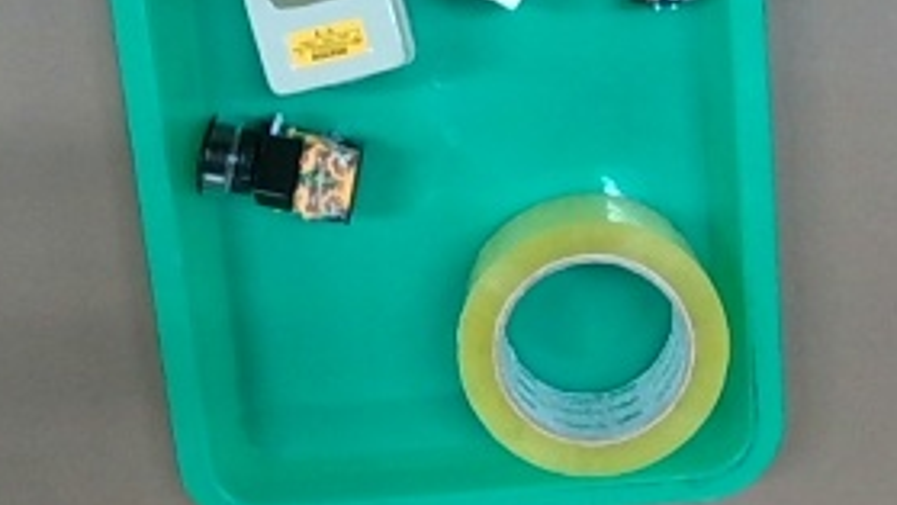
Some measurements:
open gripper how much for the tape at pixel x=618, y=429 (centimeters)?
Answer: The true width of the tape at pixel x=618, y=429 is 11.0 cm.
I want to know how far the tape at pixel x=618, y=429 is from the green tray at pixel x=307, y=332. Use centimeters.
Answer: Measured in 3D, the distance from the tape at pixel x=618, y=429 to the green tray at pixel x=307, y=332 is 14.5 cm.
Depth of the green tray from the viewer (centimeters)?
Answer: From where the picture was taken, the green tray is about 56.0 cm away.
